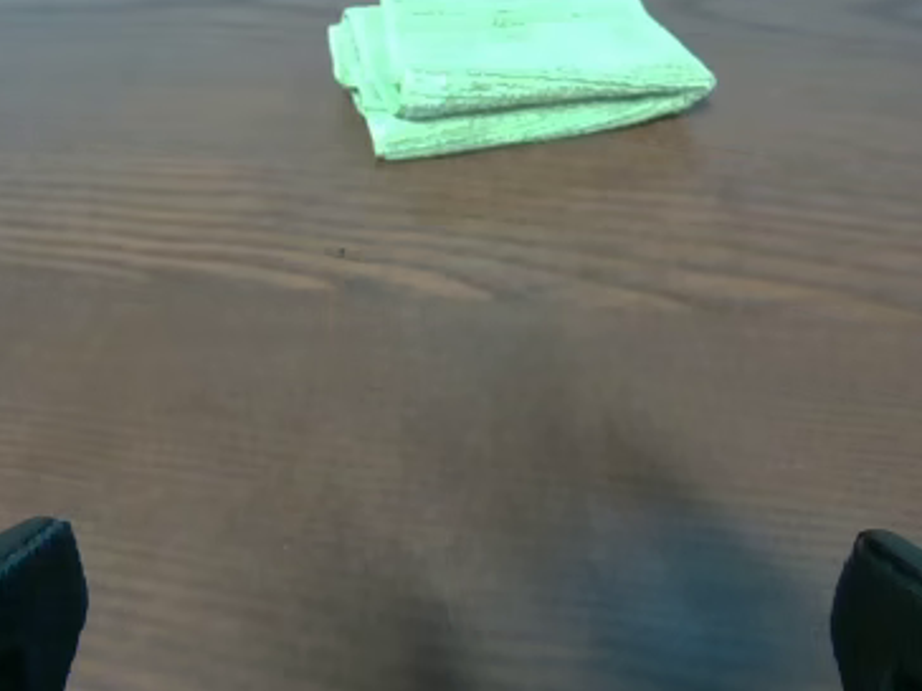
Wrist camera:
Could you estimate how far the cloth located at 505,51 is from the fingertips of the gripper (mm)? about 313 mm
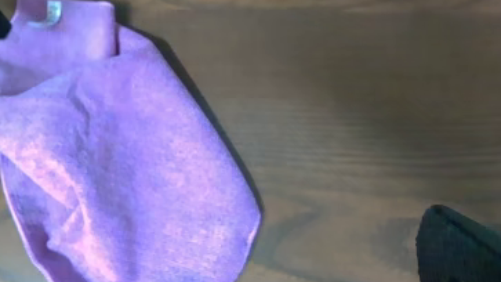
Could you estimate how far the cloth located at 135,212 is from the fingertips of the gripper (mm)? about 260 mm
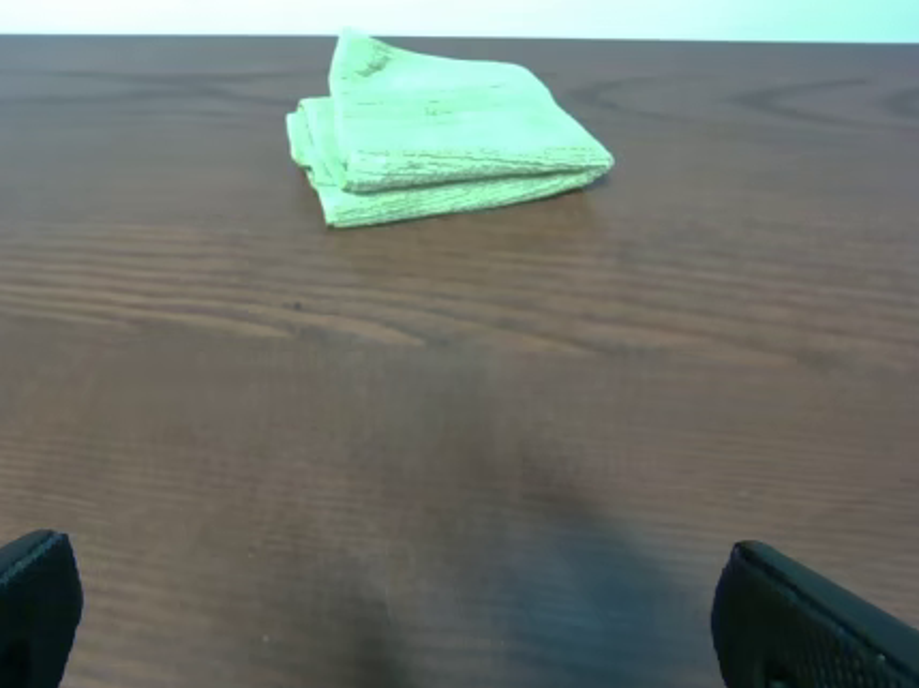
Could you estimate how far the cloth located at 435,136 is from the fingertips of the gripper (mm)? about 313 mm
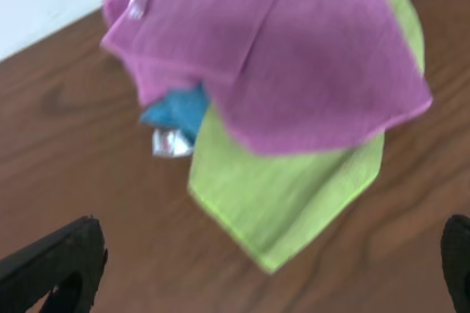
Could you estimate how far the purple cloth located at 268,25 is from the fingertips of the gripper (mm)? about 193 mm
